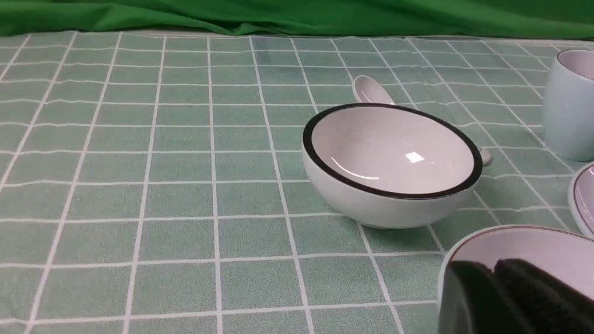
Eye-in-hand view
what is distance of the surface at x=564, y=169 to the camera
I'd estimate 437 millimeters.
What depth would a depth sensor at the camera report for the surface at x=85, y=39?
It's 563 millimeters away.
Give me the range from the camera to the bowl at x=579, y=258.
It's roughly 302 millimeters from the lens.
